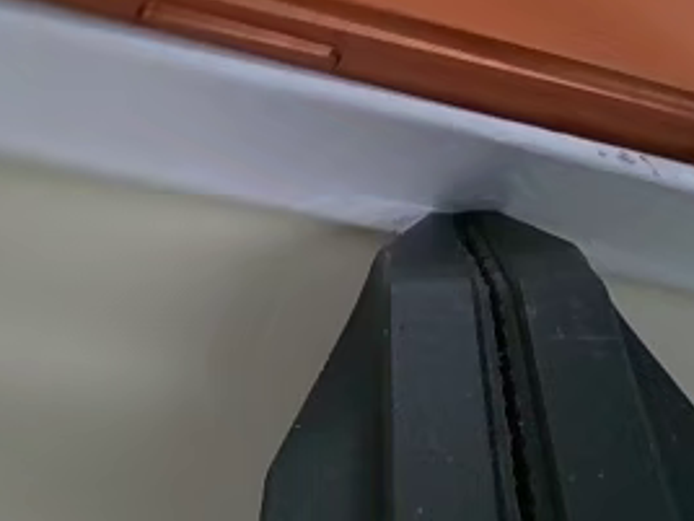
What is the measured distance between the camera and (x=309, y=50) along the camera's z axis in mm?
83

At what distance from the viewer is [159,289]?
3.57 inches

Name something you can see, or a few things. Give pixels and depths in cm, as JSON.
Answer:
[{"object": "white box", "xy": [9, 63], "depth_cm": 8.0}]

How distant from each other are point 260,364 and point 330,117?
0.02m

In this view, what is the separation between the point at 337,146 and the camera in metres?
0.09

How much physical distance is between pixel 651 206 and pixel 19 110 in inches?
2.25

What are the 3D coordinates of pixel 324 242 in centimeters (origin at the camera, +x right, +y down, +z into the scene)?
(-0.2, -0.2, 9.7)

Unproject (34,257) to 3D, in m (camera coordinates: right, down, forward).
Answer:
(-0.027, 0.000, 0.088)

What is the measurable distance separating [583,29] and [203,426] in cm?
4.9

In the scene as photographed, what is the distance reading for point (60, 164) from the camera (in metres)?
0.09

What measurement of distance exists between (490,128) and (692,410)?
0.099ft

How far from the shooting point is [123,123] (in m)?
0.09

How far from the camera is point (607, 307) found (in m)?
0.07

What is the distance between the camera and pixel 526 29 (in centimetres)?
8.9

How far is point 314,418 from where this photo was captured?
70 mm
